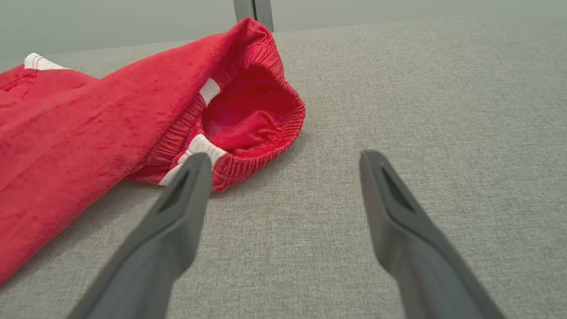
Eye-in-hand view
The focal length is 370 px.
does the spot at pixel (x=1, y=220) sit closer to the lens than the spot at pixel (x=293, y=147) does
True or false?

True.

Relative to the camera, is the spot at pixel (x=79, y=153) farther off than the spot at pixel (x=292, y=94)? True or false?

False.

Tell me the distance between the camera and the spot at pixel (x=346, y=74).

35 centimetres.

